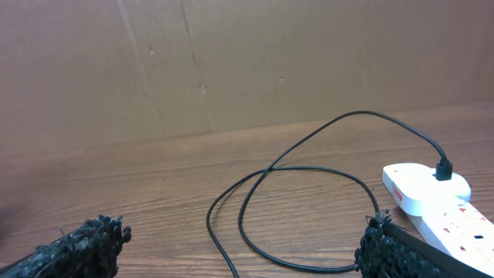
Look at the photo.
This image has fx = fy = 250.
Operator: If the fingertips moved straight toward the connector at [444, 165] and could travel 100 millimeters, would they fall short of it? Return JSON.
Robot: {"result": true}
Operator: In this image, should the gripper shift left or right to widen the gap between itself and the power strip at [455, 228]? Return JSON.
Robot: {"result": "left"}
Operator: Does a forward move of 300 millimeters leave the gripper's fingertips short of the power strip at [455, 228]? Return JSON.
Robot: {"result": false}
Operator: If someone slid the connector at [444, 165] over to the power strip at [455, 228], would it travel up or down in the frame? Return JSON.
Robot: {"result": "down"}
